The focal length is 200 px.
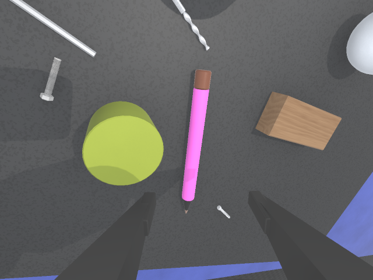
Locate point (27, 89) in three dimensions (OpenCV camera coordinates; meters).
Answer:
(-0.099, -0.032, 0.124)

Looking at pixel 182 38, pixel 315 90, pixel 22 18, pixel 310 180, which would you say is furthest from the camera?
pixel 310 180

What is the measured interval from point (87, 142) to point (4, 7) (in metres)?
0.084

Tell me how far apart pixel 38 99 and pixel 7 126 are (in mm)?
27

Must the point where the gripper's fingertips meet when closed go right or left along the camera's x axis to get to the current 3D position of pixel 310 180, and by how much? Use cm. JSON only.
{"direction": "right", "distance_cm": 15.7}

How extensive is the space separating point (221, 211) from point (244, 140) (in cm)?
9.0

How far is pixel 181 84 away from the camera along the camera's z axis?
0.509ft

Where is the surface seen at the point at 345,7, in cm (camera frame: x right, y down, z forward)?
(14.3, -11.9, 17.8)

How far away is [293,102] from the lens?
0.173 metres

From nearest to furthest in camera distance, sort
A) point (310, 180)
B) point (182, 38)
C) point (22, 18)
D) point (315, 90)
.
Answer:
point (22, 18) → point (182, 38) → point (315, 90) → point (310, 180)

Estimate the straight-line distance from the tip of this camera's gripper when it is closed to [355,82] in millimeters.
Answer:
228

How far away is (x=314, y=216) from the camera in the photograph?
1.015 ft

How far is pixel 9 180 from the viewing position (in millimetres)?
141

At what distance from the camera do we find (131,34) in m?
0.130

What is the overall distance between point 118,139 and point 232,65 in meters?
0.109

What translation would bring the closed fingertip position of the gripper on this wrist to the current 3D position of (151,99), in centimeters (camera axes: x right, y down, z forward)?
(-3.7, -6.6, 3.1)

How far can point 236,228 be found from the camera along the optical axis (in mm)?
254

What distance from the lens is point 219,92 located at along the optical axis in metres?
0.169

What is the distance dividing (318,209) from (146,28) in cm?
33.9

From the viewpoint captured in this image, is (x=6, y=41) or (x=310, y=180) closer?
(x=6, y=41)

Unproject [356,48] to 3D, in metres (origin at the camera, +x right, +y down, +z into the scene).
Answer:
(0.148, -0.079, 0.172)

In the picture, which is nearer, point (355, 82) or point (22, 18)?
point (22, 18)

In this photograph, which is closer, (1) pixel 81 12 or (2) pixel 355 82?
(1) pixel 81 12

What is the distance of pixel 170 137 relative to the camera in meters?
0.170

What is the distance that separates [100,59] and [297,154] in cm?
22.6

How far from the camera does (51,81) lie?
123 millimetres
